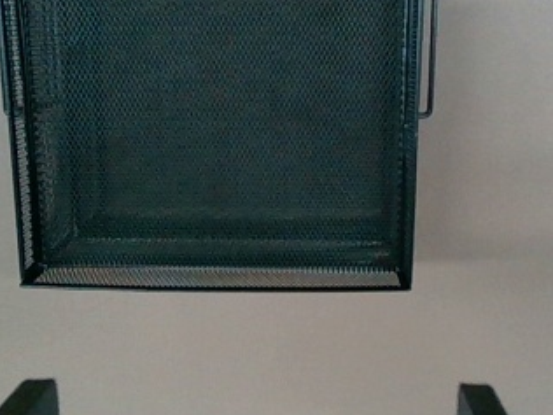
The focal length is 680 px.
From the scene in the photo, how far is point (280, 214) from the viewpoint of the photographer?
56.0 centimetres

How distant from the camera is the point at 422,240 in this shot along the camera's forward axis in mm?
576

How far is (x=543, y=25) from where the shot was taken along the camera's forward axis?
52.2 centimetres

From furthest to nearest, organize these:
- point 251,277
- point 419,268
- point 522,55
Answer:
point 419,268 > point 522,55 > point 251,277

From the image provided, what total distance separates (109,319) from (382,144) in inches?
11.19

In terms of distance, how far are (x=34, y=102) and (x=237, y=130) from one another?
0.529 feet

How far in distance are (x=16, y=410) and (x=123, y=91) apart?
426mm

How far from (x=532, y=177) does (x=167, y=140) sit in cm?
30.4

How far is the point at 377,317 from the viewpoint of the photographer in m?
0.598

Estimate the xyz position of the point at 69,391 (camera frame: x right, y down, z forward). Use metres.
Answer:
(-0.186, 0.165, 0.634)

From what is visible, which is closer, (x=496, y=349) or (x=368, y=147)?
(x=368, y=147)

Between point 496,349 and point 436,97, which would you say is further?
point 496,349

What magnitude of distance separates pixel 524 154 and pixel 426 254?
0.117 meters

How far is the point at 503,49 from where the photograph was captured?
0.529 metres

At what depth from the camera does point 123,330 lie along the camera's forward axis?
0.614 m

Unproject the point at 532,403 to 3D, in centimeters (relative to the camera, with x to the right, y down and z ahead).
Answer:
(23.1, 17.6, 61.2)

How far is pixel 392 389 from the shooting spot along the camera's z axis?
2.020 feet

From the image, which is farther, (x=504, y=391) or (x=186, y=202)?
(x=504, y=391)

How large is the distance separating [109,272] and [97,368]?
0.207 m

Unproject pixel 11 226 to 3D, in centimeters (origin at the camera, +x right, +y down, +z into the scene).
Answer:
(-22.7, 1.5, 59.4)

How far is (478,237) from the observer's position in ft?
1.879

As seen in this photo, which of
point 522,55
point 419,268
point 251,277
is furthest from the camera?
point 419,268

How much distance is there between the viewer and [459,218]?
56.9 centimetres
